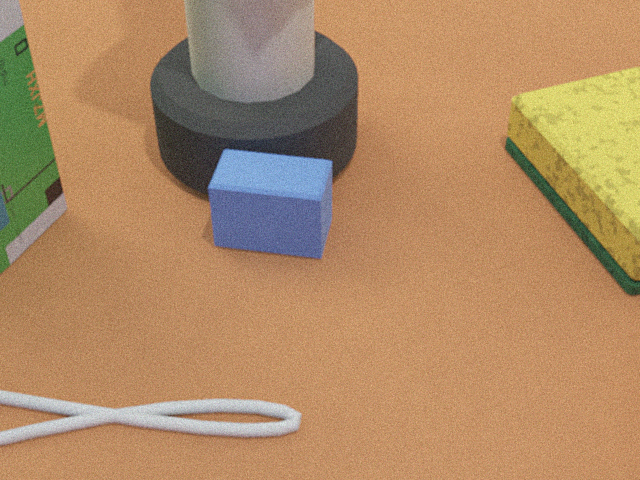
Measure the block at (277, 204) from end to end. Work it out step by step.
Physical span ≈ 4.1 cm
Edge pixels: (209, 197), (331, 210)
Apparent span = sqrt((331 - 209)^2 + (210 - 197)^2) = 123 px
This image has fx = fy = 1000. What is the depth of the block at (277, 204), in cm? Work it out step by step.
Depth = focal length * physical span / apparent span = 1000 * 4.1 / 123 = 33.3 cm
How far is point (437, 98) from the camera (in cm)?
40.4
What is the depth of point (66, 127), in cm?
39.1
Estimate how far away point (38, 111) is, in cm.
32.3
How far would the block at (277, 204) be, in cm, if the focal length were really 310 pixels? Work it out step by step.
Depth = focal length * physical span / apparent span = 310 * 4.1 / 123 = 10.3 cm
